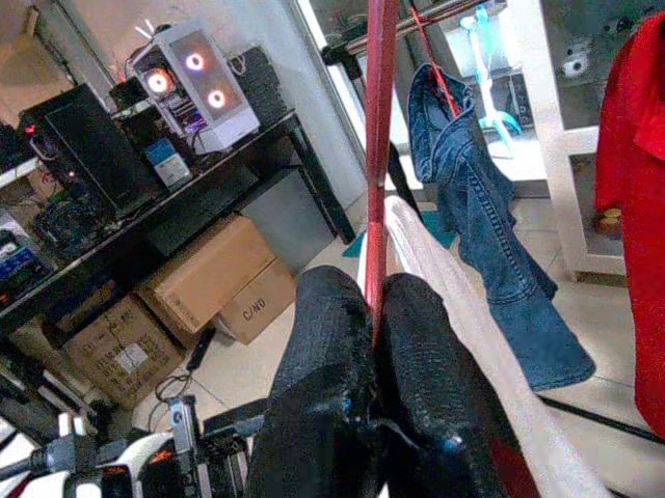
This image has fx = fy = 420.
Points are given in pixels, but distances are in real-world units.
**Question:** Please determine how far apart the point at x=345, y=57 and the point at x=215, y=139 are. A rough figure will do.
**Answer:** Around 37 inches.

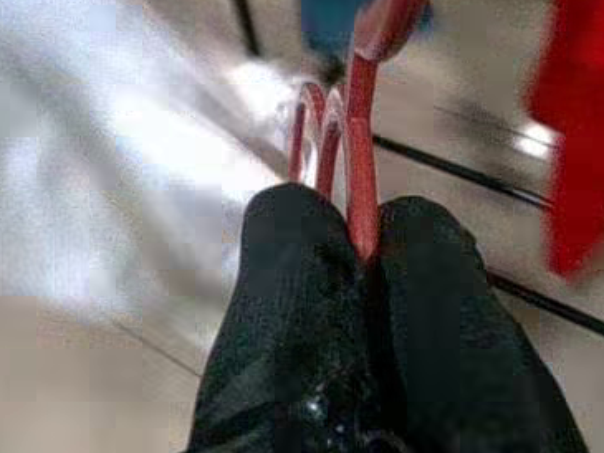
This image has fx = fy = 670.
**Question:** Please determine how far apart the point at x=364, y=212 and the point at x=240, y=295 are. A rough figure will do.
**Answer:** Around 1 inch.

